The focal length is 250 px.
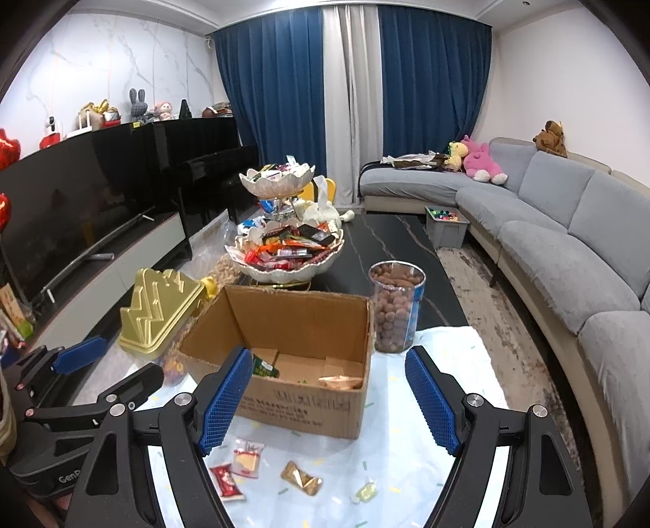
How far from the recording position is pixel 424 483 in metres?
0.233

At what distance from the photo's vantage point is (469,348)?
0.417m

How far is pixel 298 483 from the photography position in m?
0.247

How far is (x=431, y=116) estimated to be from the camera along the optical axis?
203.0 cm

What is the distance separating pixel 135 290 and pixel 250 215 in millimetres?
2168

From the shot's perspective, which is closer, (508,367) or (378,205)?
(508,367)

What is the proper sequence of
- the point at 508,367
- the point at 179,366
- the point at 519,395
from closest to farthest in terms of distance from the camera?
the point at 179,366
the point at 519,395
the point at 508,367

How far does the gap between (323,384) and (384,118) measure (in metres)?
2.610

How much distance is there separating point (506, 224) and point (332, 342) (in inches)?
44.78

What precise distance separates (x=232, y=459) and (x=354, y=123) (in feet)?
8.732

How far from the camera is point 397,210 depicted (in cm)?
184.4

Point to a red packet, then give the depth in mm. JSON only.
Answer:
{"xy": [226, 482], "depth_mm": 230}

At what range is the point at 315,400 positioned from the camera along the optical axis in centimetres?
24.1

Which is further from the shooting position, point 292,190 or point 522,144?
point 522,144

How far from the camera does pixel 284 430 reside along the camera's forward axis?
324mm

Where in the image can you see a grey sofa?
[569, 252]

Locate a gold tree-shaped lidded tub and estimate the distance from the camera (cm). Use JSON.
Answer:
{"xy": [161, 311], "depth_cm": 37.0}

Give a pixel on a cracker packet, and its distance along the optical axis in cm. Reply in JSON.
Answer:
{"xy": [247, 458], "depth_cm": 27.4}

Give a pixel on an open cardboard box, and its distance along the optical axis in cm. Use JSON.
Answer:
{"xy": [301, 410], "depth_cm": 26.5}

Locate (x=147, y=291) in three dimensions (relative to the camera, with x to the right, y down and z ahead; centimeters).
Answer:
(-32.0, 2.1, 35.8)

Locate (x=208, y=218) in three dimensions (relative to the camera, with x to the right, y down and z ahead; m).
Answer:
(-1.088, -0.552, 2.038)

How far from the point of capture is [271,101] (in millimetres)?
2076

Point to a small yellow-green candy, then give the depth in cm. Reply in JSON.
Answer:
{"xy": [365, 492], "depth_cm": 23.0}
